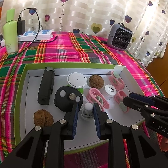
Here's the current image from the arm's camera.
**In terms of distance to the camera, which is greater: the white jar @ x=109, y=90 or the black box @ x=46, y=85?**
the white jar

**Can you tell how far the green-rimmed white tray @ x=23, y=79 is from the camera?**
11.3 cm

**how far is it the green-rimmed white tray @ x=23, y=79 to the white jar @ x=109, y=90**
16.2 cm

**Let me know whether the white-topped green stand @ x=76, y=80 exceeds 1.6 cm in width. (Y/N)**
Y

